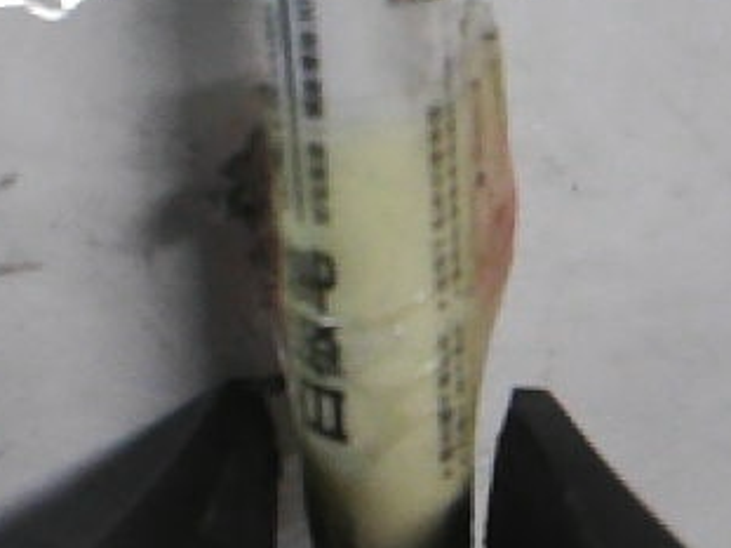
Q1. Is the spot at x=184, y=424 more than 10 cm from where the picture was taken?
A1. Yes.

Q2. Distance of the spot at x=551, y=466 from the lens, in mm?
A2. 97

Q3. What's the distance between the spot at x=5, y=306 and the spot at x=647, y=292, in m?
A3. 0.082

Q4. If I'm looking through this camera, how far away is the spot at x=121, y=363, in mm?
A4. 120

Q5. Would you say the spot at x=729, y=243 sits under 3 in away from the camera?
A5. No.

